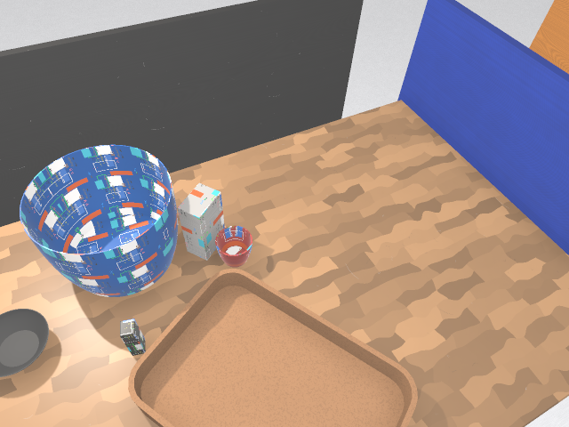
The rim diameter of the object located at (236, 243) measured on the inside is 6 centimeters.
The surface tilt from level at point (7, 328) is 44 degrees.
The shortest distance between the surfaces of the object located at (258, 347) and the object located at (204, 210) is 6 centimeters.
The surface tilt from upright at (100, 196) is 10 degrees.
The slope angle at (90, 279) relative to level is 85 degrees.
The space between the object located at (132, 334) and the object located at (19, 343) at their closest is 12 centimeters.
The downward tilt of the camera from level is 51 degrees.
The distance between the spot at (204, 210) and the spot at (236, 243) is 13 centimeters.
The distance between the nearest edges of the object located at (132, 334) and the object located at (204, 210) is 17 centimeters.
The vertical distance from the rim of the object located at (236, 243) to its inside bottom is 5 centimeters.
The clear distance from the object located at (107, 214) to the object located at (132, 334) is 7 centimeters.
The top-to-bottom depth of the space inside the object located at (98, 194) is 16 centimeters.
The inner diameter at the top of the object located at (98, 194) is 22 centimeters.
